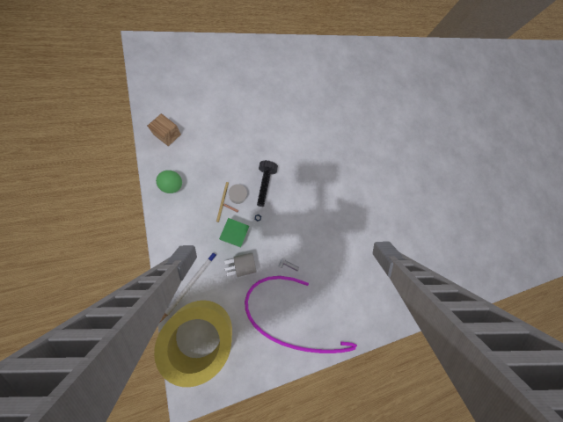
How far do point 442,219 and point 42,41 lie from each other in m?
1.905

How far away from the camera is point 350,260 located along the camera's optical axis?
0.452 metres

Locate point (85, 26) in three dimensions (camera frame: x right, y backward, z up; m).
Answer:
(-1.041, -1.118, 0.980)

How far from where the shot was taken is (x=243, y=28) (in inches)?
51.90

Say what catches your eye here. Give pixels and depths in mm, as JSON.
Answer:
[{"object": "pen", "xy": [188, 286], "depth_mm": 372}, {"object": "bolt", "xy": [266, 170], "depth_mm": 424}, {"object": "cap", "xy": [237, 193], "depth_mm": 409}, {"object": "block", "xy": [234, 232], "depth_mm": 374}, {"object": "hex key", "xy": [288, 264], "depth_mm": 416}, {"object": "plug", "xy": [242, 265], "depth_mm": 373}]

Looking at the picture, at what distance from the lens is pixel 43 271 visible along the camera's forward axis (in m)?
0.890

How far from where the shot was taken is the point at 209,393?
357mm

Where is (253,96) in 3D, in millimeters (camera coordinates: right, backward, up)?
(-63, -478, 261)

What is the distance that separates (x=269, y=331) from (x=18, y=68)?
1668 millimetres

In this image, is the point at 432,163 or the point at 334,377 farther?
the point at 334,377

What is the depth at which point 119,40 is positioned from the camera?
3.745 feet

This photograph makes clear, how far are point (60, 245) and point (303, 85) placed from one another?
1190mm

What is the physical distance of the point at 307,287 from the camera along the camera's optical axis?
1.387 ft

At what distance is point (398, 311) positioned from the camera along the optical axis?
453 millimetres

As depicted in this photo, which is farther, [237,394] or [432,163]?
[432,163]

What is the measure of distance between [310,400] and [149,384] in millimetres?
732

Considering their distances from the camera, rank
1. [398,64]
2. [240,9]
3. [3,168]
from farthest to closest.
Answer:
[240,9] → [3,168] → [398,64]

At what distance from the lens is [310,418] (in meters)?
0.992
